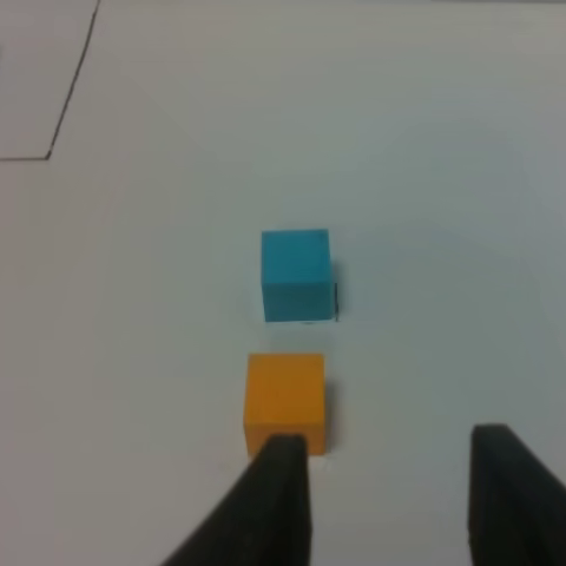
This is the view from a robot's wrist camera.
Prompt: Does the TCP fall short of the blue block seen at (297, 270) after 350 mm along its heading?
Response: no

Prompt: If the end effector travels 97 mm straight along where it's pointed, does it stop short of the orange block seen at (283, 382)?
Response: yes

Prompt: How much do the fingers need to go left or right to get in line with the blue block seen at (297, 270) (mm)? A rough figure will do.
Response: 35 to the left

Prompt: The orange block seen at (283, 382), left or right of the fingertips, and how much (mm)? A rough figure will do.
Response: 39 to the left

